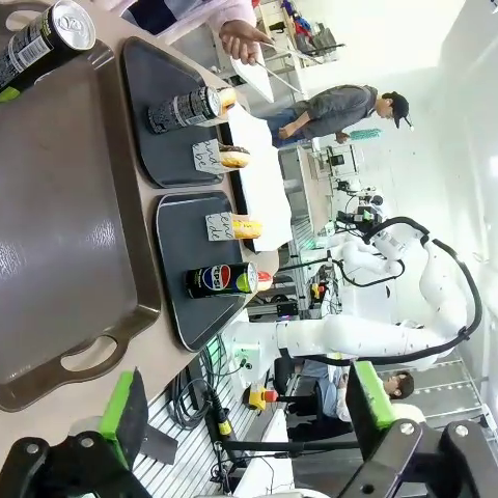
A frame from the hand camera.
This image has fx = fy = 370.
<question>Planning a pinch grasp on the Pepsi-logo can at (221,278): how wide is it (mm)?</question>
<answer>About 46 millimeters across.</answer>
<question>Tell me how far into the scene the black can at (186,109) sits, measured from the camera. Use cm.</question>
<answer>Approximately 54.2 centimeters.</answer>
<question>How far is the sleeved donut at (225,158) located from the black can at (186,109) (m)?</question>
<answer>Around 0.199 meters, point to point.</answer>
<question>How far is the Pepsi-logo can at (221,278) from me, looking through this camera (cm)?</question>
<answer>The Pepsi-logo can at (221,278) sits about 61.1 centimeters away.</answer>
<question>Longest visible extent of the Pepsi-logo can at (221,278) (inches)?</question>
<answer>Somewhere around 4.7 inches.</answer>
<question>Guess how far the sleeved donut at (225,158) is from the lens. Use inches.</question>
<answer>Estimated at 28.7 inches.</answer>
